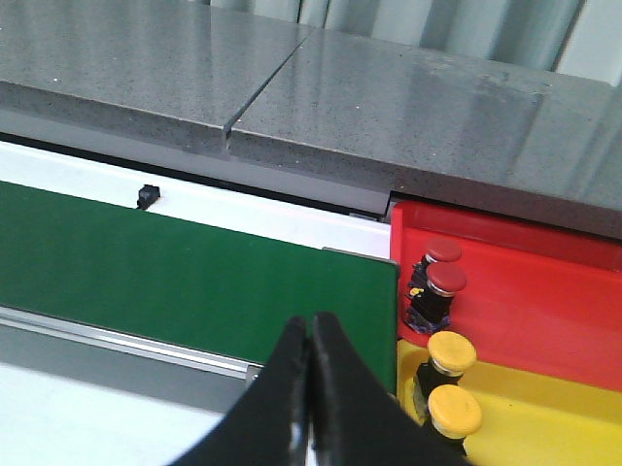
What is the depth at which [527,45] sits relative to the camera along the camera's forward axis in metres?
1.085

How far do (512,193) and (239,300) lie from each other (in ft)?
1.198

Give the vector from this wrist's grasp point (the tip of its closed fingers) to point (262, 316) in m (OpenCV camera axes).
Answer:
(-0.040, 0.045, 0.274)

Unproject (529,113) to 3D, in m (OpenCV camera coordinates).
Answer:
(0.373, -0.183, 0.812)

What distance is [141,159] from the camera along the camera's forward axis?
0.673 meters

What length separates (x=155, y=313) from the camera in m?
0.377

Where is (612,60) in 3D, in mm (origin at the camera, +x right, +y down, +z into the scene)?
(657, -348, 1039)

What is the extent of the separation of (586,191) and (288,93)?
0.429 metres

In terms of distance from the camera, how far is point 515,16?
106.0 cm

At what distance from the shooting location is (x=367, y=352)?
1.229ft

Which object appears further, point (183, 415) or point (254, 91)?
point (254, 91)

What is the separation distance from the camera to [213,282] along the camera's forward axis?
412 mm

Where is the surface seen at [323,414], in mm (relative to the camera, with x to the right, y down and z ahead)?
(3, 33, 83)

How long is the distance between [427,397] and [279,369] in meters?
0.345

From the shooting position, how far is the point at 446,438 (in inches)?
13.23

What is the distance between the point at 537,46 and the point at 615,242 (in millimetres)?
650

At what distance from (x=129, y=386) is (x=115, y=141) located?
377 mm

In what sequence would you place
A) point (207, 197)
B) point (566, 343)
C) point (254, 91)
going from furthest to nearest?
point (254, 91), point (207, 197), point (566, 343)

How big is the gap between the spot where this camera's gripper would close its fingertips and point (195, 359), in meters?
0.266

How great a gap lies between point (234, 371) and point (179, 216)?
0.965 feet

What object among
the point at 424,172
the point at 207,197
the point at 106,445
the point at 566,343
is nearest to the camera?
the point at 106,445

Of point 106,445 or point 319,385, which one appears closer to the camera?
point 319,385

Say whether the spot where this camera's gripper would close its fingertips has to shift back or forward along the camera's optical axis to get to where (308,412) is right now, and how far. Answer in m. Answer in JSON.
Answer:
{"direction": "back", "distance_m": 0.029}

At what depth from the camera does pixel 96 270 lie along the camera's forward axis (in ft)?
1.333

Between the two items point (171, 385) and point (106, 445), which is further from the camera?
point (171, 385)

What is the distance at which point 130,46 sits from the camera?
81.4cm

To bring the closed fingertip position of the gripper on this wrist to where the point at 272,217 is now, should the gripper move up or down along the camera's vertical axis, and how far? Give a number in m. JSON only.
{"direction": "up", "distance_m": 0.037}
